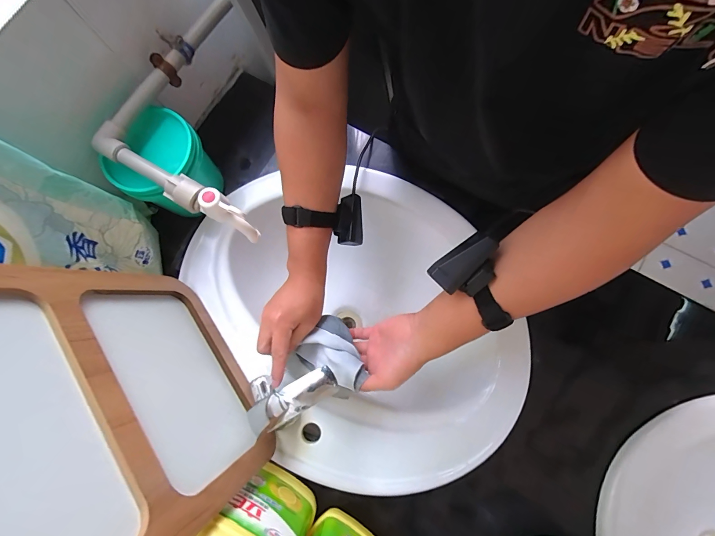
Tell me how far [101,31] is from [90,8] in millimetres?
23

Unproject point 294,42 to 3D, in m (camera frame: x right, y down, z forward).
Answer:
(-0.057, -0.206, 0.303)

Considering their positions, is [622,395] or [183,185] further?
[622,395]

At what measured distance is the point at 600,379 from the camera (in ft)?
1.575

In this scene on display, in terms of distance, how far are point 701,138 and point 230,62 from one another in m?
0.651

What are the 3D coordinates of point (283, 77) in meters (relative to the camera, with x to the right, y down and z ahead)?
(-0.079, -0.204, 0.355)

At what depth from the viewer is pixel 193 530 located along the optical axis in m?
0.291

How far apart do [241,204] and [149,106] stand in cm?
17.6

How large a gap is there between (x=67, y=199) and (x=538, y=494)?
705mm

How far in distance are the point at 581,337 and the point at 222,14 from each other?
2.317ft

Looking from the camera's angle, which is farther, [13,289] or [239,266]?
[239,266]

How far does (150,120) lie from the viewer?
0.462m

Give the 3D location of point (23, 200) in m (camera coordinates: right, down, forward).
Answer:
(-0.354, -0.071, 0.351)

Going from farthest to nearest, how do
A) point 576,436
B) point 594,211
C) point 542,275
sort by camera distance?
point 576,436 → point 542,275 → point 594,211

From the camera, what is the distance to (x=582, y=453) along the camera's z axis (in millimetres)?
465

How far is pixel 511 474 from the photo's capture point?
455 mm

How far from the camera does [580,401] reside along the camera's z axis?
47.6 centimetres

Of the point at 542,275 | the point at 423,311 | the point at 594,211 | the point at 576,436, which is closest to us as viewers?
the point at 594,211

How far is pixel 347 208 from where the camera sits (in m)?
0.457

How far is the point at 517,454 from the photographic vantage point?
18.07 inches

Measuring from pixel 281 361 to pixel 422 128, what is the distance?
1.064ft

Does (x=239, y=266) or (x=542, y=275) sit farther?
(x=239, y=266)

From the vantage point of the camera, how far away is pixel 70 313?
327 millimetres
